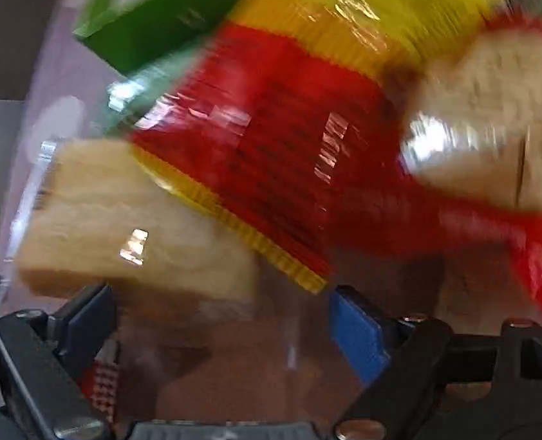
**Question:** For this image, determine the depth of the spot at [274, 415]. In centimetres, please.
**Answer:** 19.7

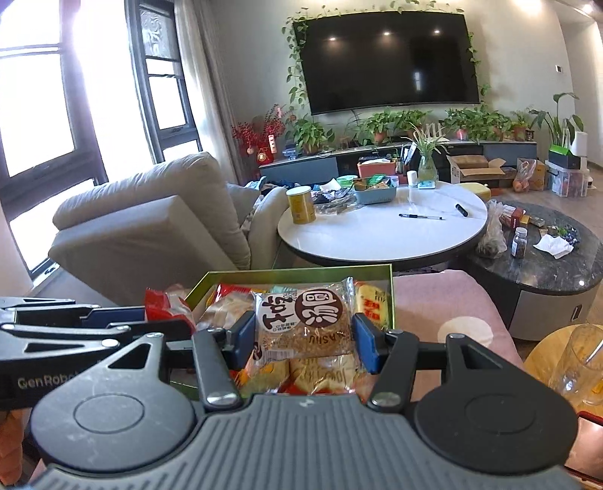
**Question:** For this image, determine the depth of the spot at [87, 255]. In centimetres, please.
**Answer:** 55.7

